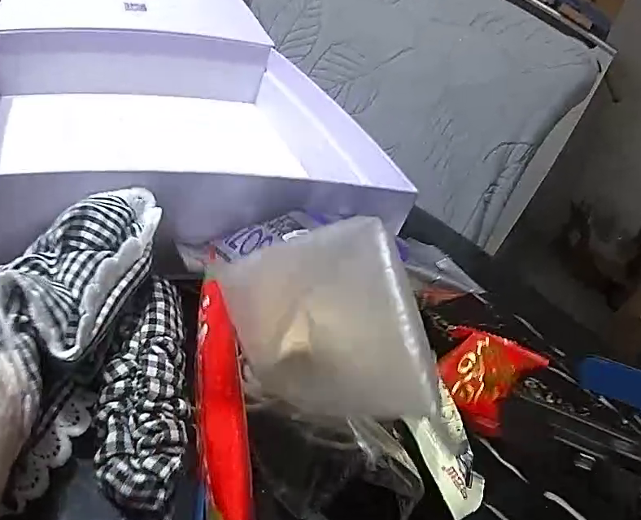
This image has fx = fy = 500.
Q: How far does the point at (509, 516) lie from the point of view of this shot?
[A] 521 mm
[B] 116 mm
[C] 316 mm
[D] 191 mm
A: [D]
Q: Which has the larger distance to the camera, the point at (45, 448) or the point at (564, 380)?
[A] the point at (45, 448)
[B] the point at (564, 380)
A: [B]
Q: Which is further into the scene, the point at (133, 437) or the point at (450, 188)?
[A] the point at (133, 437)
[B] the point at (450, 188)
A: [B]
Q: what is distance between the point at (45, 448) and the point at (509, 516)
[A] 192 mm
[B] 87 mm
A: [A]
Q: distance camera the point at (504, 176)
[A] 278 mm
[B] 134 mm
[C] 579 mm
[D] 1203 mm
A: [C]
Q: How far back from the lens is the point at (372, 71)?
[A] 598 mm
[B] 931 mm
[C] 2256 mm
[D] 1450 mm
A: [A]
